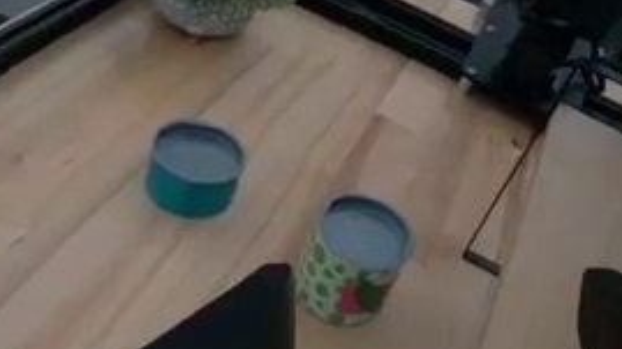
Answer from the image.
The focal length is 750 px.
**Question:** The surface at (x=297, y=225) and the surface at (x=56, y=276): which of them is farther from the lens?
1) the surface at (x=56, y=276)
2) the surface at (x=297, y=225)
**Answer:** 2

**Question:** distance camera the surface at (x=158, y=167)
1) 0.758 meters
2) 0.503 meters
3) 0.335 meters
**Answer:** 2

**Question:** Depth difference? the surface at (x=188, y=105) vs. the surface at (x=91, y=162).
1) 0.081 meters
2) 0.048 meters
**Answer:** 1

